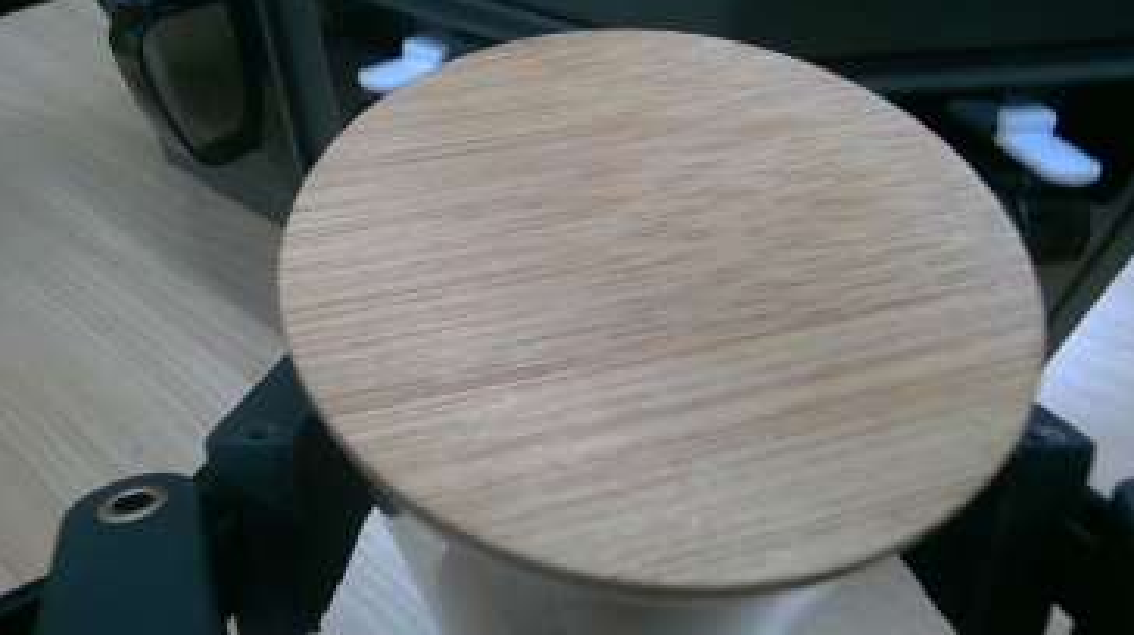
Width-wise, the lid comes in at 2.8 inches.
